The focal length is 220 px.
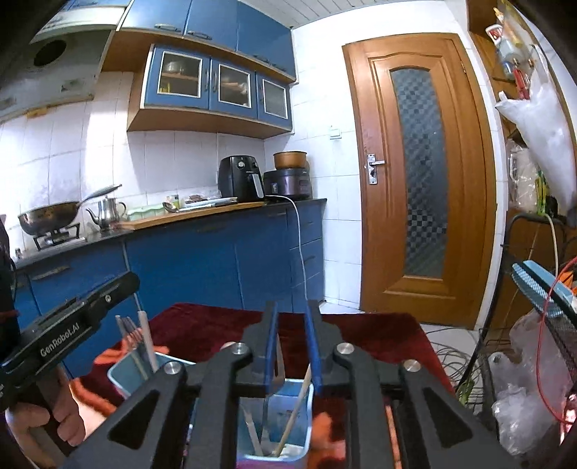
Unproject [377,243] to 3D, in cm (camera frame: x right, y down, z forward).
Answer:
(52.4, -4.4, 125.1)

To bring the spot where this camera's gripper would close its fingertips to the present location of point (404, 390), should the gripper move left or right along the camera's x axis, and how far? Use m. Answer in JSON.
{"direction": "right", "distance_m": 0.039}

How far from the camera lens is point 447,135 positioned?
86.2 cm

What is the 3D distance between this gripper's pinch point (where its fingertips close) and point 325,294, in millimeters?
1604

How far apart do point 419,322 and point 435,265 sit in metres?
0.39

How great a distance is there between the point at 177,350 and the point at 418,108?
1.47 meters

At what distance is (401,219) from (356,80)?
0.91 meters

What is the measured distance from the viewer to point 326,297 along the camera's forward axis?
5.502 ft

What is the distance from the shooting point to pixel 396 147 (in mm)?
1040

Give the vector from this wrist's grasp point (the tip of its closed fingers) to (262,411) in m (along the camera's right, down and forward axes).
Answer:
(-0.026, 0.110, 0.033)

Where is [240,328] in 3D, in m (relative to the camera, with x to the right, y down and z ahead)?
(-0.093, 0.148, 0.399)

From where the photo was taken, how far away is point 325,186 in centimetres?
145.4

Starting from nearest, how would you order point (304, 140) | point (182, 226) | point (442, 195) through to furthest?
point (182, 226)
point (442, 195)
point (304, 140)

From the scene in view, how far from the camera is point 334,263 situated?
5.125 feet

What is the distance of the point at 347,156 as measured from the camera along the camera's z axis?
130.1 cm

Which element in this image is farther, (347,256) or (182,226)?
(347,256)

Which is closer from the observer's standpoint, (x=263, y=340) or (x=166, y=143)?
(x=263, y=340)

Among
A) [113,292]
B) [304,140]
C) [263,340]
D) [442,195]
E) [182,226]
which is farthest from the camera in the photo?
[304,140]

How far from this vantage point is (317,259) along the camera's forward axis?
1.51m

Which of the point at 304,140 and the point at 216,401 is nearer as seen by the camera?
the point at 216,401

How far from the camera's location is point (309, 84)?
4.194ft

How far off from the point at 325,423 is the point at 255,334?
19.9cm

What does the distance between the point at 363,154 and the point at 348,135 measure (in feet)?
0.68

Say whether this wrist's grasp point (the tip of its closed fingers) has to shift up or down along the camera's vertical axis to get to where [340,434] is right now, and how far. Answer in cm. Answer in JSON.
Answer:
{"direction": "down", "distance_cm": 16.6}

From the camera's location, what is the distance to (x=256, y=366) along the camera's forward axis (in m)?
0.07

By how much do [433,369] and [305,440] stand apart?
0.23 metres

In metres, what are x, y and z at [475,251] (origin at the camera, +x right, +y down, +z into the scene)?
(1.055, 0.005, 0.928)
